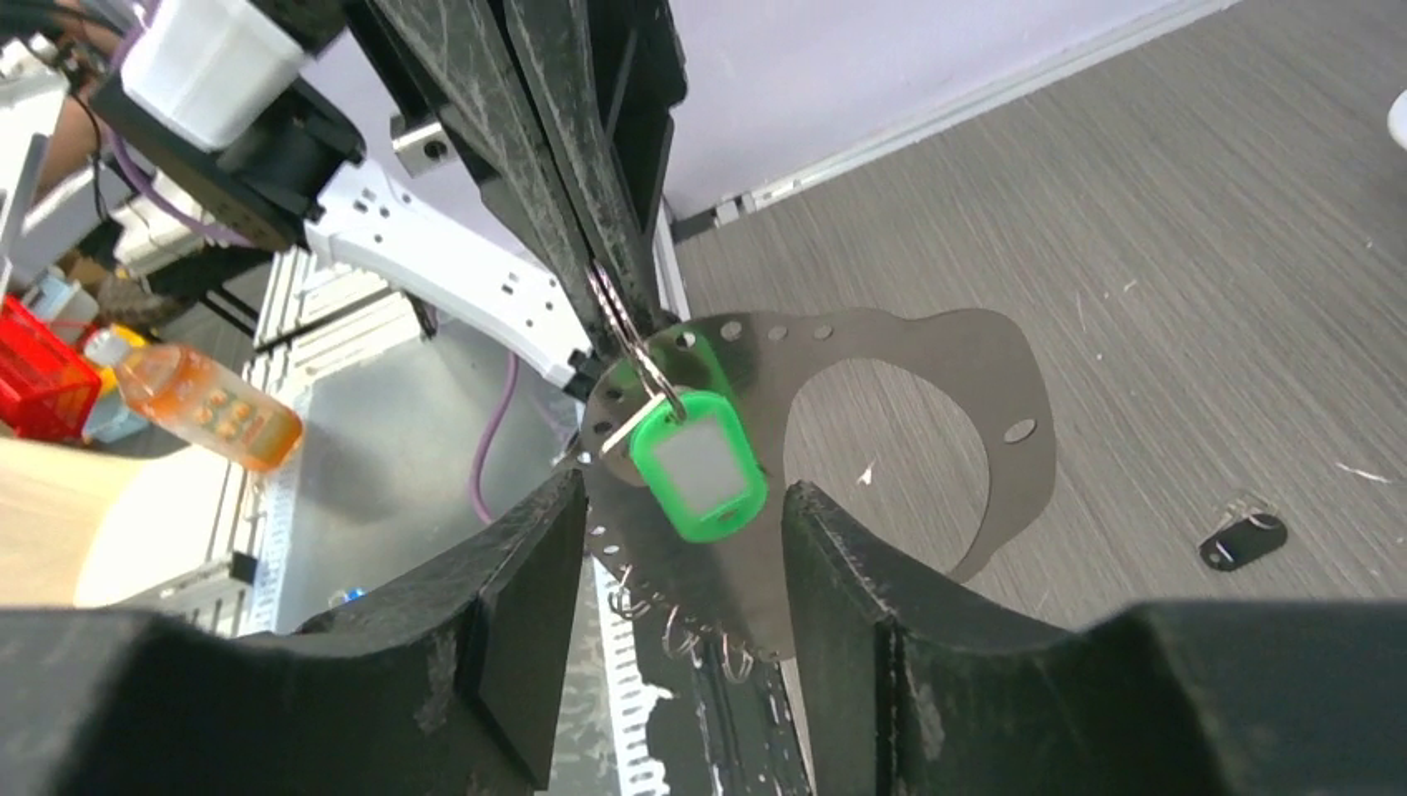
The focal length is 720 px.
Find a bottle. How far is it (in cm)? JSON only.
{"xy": [183, 390], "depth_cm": 68.2}
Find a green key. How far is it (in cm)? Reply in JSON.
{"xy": [696, 460], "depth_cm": 13.4}
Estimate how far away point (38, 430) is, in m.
2.34
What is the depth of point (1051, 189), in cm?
60.8
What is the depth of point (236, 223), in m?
0.44
